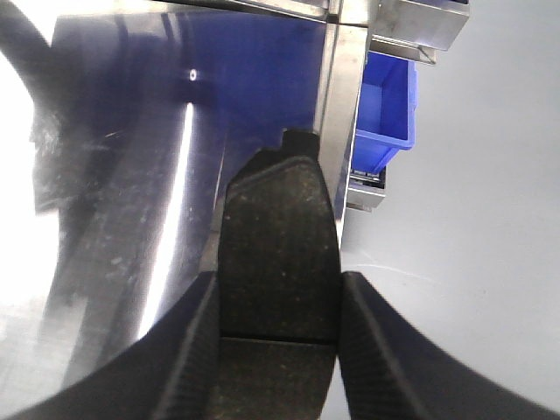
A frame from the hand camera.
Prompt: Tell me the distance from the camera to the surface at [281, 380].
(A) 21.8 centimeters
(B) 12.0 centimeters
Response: (B) 12.0 centimeters

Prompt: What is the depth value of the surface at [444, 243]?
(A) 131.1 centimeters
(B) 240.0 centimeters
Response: (A) 131.1 centimeters

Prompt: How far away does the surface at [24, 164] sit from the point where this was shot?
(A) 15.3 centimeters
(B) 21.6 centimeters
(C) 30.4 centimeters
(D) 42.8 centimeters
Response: (D) 42.8 centimeters

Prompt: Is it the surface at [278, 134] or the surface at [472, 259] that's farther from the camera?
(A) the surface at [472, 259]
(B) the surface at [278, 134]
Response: (A) the surface at [472, 259]

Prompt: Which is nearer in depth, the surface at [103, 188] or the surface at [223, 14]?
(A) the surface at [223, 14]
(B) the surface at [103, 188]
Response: (B) the surface at [103, 188]

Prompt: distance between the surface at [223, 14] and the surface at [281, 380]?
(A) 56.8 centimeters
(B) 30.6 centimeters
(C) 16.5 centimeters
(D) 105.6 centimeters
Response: (A) 56.8 centimeters

